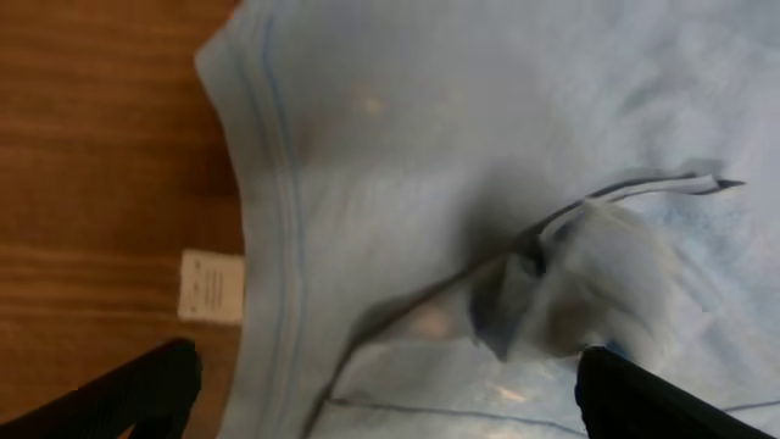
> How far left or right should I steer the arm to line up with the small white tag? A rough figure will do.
left 7 centimetres
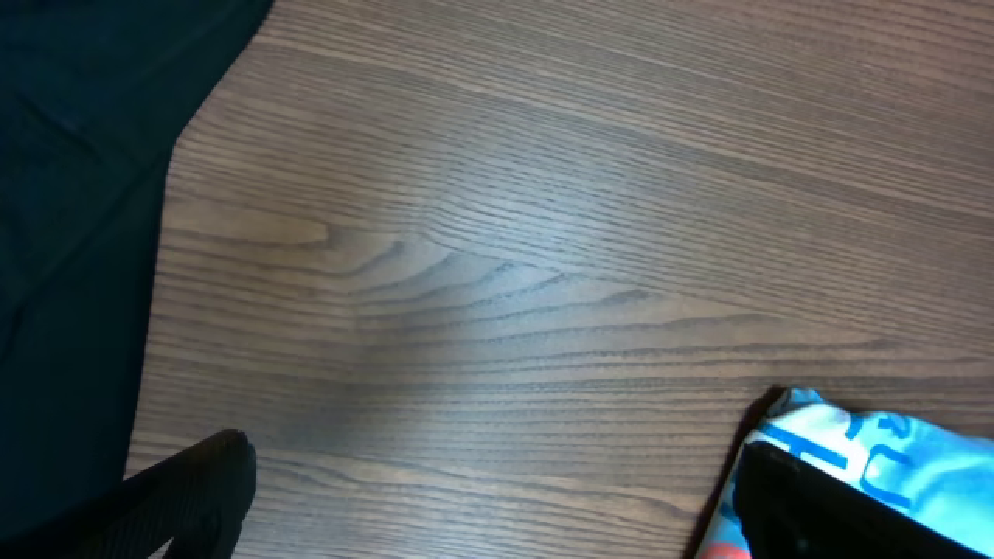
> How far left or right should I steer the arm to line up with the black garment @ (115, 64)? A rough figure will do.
left 18 centimetres
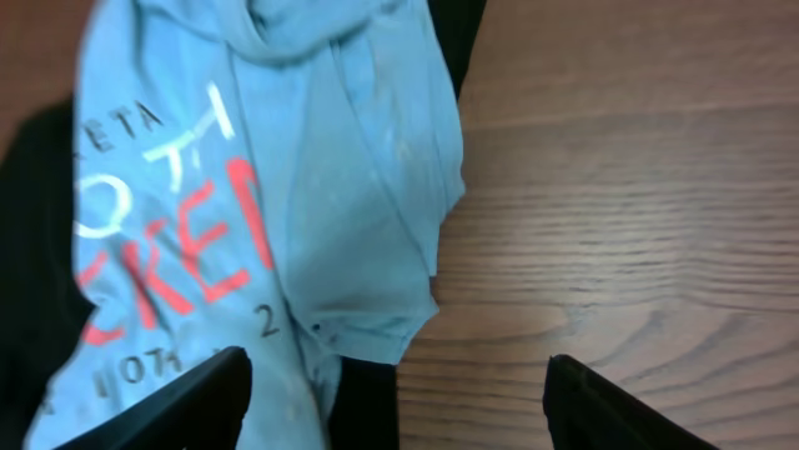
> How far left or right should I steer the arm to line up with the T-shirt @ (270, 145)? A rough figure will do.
left 6 centimetres
